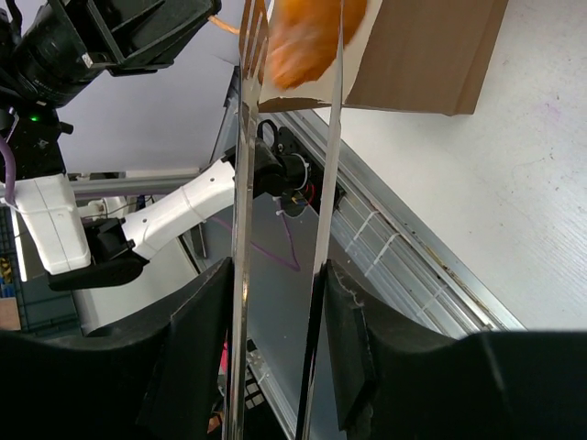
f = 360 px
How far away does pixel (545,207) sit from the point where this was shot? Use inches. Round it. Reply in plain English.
From the viewpoint of this photo, pixel (545,207) is 15in away.
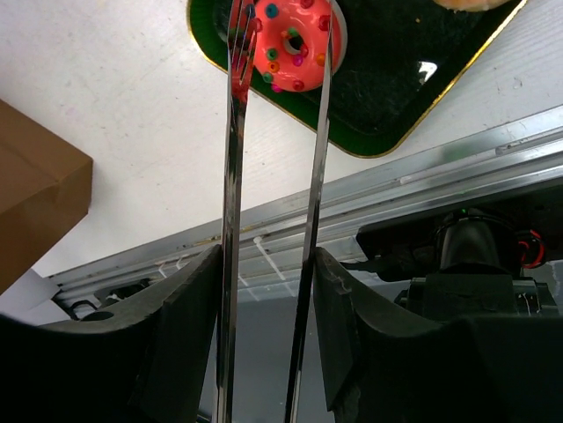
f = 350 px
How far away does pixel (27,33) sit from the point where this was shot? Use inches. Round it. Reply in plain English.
From the viewpoint of this photo, pixel (27,33) is 14in away.
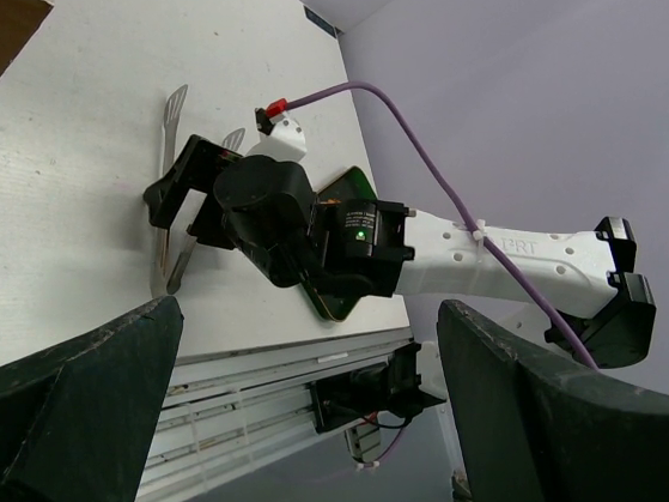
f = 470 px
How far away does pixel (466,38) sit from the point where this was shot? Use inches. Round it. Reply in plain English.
From the viewpoint of this photo, pixel (466,38) is 37in away.
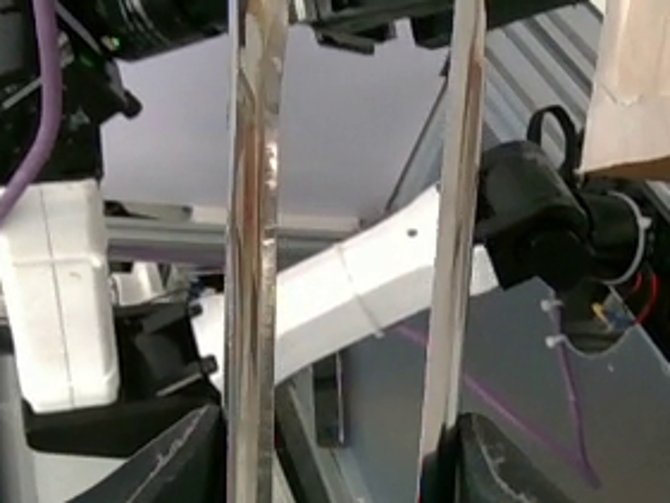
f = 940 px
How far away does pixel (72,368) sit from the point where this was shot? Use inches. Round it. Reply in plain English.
From the viewpoint of this photo, pixel (72,368) is 21in away.
